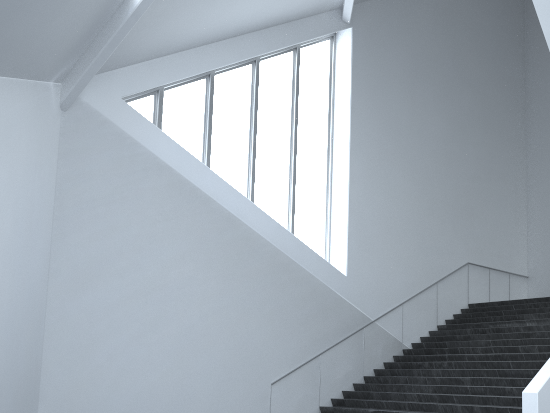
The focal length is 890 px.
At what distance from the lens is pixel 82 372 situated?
566 inches

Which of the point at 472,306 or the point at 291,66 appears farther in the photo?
the point at 472,306

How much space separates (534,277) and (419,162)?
611cm

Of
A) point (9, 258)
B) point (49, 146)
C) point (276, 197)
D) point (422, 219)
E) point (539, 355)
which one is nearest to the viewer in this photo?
point (9, 258)

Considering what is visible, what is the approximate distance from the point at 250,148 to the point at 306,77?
8.93ft

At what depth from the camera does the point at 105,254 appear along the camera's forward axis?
15.0 m

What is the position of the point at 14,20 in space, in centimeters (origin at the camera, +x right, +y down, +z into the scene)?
(-310, -221, 1070)

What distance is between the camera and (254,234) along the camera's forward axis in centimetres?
1769

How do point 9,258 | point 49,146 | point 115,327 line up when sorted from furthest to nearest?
point 115,327 → point 49,146 → point 9,258

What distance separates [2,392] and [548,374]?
24.8 ft

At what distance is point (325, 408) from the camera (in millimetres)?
18367

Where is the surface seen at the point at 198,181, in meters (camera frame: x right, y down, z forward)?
(-1.44, -0.47, 16.74)

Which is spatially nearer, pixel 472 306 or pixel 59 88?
pixel 59 88

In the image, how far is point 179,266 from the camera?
16.2m

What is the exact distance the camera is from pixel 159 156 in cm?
1611

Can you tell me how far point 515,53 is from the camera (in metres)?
26.9

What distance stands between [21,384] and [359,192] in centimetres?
984

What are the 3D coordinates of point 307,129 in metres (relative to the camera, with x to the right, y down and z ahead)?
(0.74, -1.75, 20.22)

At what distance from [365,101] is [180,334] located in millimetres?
7887

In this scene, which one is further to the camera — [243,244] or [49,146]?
[243,244]

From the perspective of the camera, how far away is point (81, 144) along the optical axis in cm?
1489

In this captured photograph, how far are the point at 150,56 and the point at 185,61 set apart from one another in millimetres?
940

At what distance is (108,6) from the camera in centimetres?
1325
